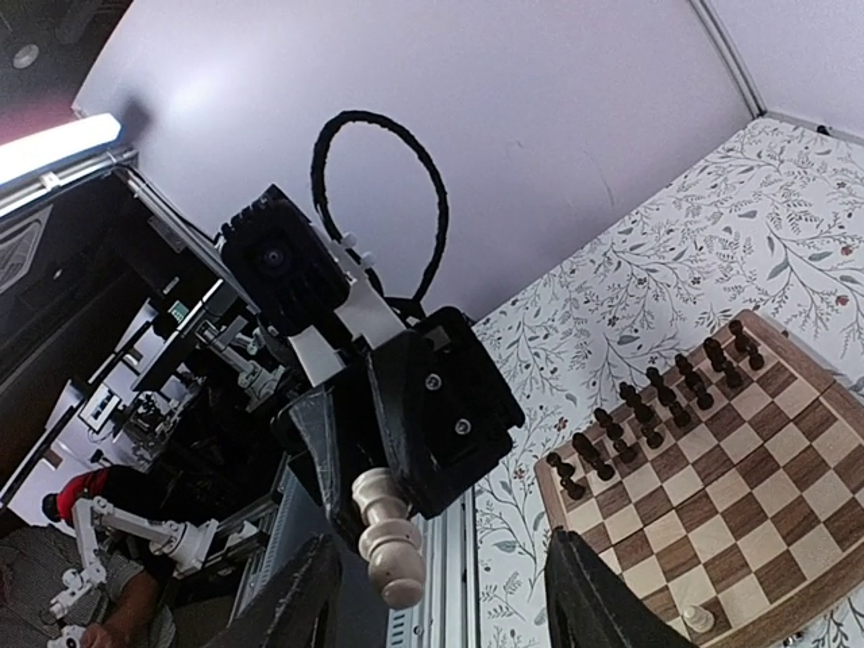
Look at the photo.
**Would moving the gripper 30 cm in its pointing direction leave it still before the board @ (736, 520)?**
nope

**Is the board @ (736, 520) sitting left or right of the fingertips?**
right

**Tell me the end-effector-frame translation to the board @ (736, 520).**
right: 22.8 cm, then down: 16.6 cm, then forward: 12.1 cm

